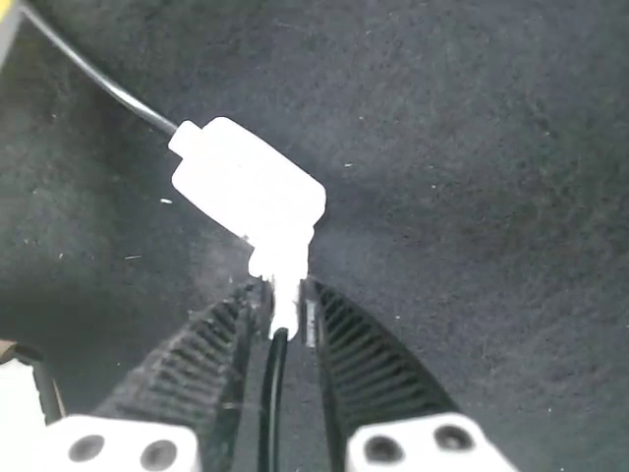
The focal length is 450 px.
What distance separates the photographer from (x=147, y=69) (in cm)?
15.0

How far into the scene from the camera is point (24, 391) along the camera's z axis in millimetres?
210

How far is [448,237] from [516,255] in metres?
0.03

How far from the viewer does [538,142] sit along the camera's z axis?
0.508ft

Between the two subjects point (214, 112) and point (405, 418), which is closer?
point (405, 418)

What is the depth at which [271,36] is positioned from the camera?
0.14 m

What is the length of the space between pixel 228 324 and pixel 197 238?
0.08 m

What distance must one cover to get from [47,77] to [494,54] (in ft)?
0.49

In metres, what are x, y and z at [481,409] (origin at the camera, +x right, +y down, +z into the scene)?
(0.080, 0.084, 0.209)

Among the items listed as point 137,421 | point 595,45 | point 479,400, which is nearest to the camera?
point 137,421

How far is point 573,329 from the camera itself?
7.38 inches

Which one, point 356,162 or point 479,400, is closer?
point 356,162

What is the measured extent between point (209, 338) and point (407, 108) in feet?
0.33

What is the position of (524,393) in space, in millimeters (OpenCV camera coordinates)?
(97, 74, 203)

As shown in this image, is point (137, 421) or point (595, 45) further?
point (595, 45)

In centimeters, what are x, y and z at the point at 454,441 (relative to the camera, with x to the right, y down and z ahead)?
(2.5, 3.6, 7.7)

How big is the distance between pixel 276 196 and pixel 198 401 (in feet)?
0.26

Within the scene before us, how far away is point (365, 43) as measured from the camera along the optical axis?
0.472 ft

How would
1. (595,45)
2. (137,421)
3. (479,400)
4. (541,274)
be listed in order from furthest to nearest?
(479,400) > (541,274) > (595,45) > (137,421)

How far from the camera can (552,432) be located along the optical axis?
21.2 centimetres

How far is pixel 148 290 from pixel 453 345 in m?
0.13

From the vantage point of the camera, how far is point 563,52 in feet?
0.47

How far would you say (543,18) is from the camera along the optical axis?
138mm
